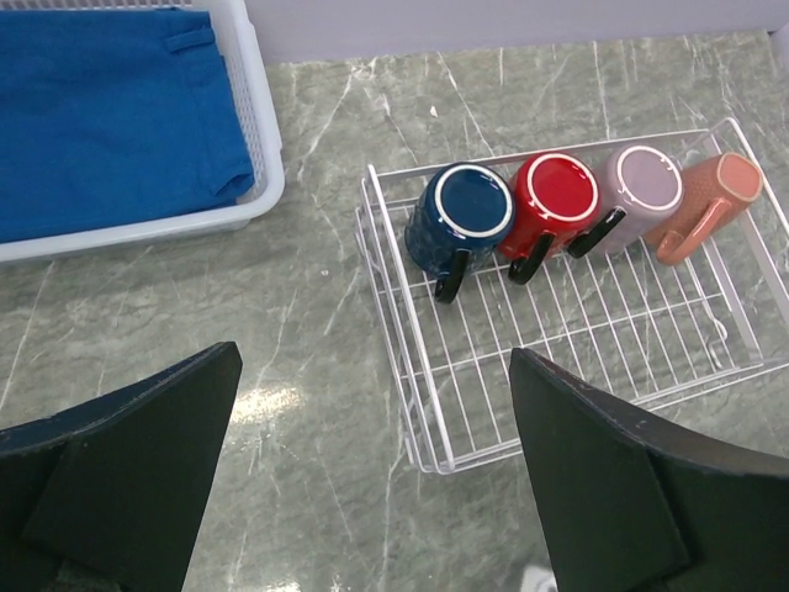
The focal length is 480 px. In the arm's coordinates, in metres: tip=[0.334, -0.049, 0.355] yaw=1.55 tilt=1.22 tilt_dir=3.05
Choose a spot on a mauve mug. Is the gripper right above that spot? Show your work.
Mauve mug: at (639, 181)
Where the gripper would land: (323, 432)
Gap right in the picture ~ 0.279 m
Gap up in the picture ~ 0.229 m
Picture right, in the arm's axes = (cos(yaw), sin(yaw)) = (cos(1.55), sin(1.55)) = (0.021, 1.000)
Picture up, in the arm's axes = (-sin(yaw), cos(yaw)) = (-1.000, 0.021)
Move = gap right * picture right + gap up * picture up = 0.279 * (0.021, 1.000) + 0.229 * (-1.000, 0.021) = (-0.223, 0.284) m
New position = tip + move = (0.334, -0.049) + (-0.223, 0.284) = (0.111, 0.235) m
Distance to move = sqrt((-0.223)**2 + 0.284**2) = 0.361 m
Lined up (within 0.02 m)? 0.361 >= 0.02, so no
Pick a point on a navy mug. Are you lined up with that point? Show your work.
Navy mug: at (461, 216)
Where the gripper would land: (323, 432)
Gap right in the picture ~ 0.100 m
Gap up in the picture ~ 0.173 m
Picture right, in the arm's axes = (cos(yaw), sin(yaw)) = (cos(1.55), sin(1.55)) = (0.021, 1.000)
Picture up, in the arm's axes = (-sin(yaw), cos(yaw)) = (-1.000, 0.021)
Move = gap right * picture right + gap up * picture up = 0.100 * (0.021, 1.000) + 0.173 * (-1.000, 0.021) = (-0.171, 0.104) m
New position = tip + move = (0.334, -0.049) + (-0.171, 0.104) = (0.163, 0.055) m
Distance to move = sqrt((-0.171)**2 + 0.104**2) = 0.200 m
Lined up (within 0.02 m)? 0.200 >= 0.02, so no
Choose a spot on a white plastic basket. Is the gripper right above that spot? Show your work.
White plastic basket: at (237, 40)
Where the gripper would land: (323, 432)
Gap right in the picture ~ -0.110 m
Gap up in the picture ~ 0.354 m
Picture right, in the arm's axes = (cos(yaw), sin(yaw)) = (cos(1.55), sin(1.55)) = (0.021, 1.000)
Picture up, in the arm's axes = (-sin(yaw), cos(yaw)) = (-1.000, 0.021)
Move = gap right * picture right + gap up * picture up = -0.110 * (0.021, 1.000) + 0.354 * (-1.000, 0.021) = (-0.356, -0.103) m
New position = tip + move = (0.334, -0.049) + (-0.356, -0.103) = (-0.022, -0.152) m
Distance to move = sqrt((-0.356)**2 + (-0.103)**2) = 0.371 m
Lined up (within 0.02 m)? 0.371 >= 0.02, so no
